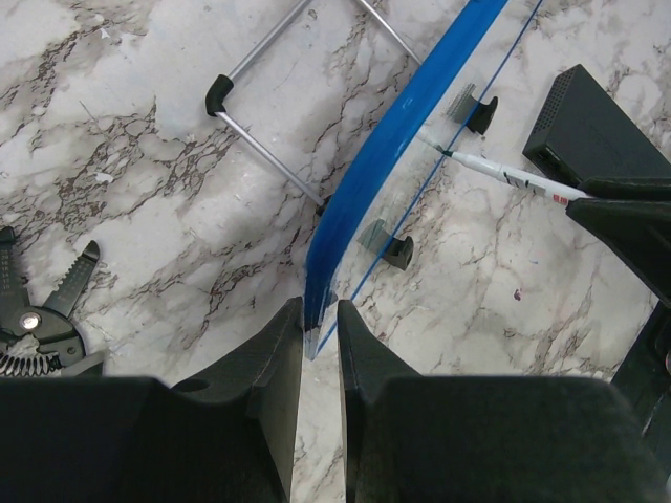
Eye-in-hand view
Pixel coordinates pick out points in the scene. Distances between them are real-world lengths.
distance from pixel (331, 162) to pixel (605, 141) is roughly 27.1 centimetres
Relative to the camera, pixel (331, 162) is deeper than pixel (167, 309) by 5.0 centimetres.
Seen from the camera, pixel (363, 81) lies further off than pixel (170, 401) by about 26.5 centimetres.
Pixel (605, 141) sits 37.8 centimetres from the camera.
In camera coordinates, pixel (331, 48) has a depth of 29.7 centimetres.
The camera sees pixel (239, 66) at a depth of 26.7 centimetres.
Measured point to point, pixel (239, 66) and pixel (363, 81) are 9.1 centimetres apart.
